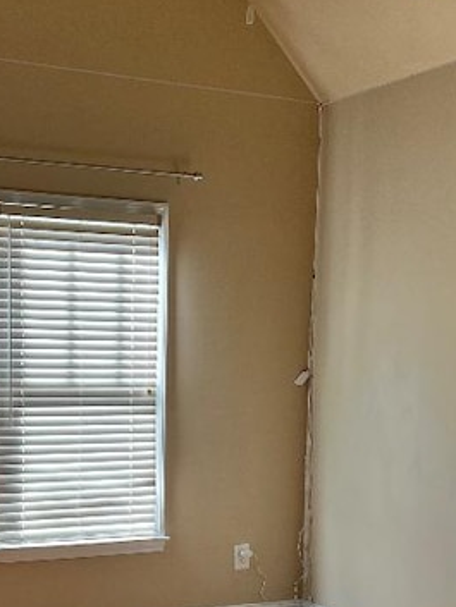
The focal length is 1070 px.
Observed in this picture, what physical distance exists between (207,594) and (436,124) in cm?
241

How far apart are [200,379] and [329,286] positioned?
807 millimetres

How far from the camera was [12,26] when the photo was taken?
4743 mm

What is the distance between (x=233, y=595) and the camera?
17.0 ft

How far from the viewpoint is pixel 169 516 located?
502 centimetres

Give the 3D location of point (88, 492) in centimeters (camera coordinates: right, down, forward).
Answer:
(-64, 87, 483)

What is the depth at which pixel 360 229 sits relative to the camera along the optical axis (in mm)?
5190

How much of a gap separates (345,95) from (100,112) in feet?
3.95

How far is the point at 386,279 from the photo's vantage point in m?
5.00

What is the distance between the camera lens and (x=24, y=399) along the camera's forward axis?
472 cm

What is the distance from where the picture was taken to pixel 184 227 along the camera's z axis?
5123 mm

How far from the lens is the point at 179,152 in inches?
202

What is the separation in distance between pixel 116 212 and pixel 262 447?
137 cm

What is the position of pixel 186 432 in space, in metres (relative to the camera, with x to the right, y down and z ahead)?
(-0.20, 0.62, 5.09)

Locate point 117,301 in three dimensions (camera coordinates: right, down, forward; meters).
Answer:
(-0.51, 0.00, 4.95)

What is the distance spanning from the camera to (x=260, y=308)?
5311 millimetres

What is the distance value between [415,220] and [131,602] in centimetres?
218

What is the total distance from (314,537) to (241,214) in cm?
165
